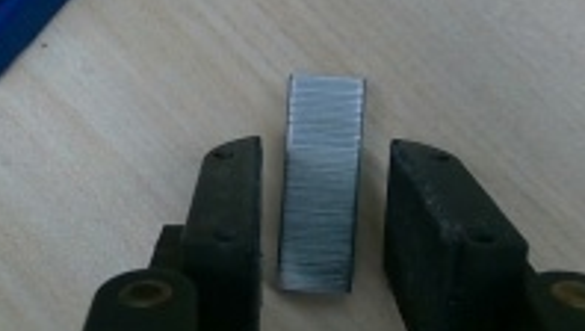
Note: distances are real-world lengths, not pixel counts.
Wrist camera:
dist the spot at [456, 223] to the spot at [107, 146] = 6.9 cm
the spot at [397, 137] depth from viewpoint = 11.7 cm
Euclidean the spot at [397, 137]–the spot at [84, 143] = 5.8 cm
more distant of the spot at [456, 302] / the spot at [84, 143] = the spot at [84, 143]
the spot at [353, 28] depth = 11.6 cm
the spot at [353, 28] to the spot at [285, 229] straight line = 3.8 cm
the spot at [456, 223] depth value = 7.5 cm
